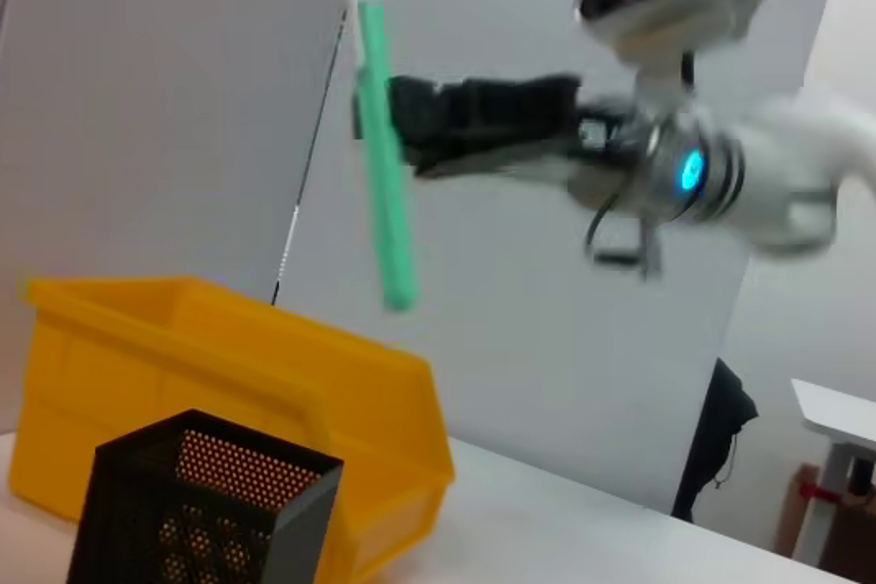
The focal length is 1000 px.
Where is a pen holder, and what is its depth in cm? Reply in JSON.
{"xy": [191, 550], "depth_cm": 34.6}
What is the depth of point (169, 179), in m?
0.733
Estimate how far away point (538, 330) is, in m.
0.882
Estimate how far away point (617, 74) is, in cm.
85.1
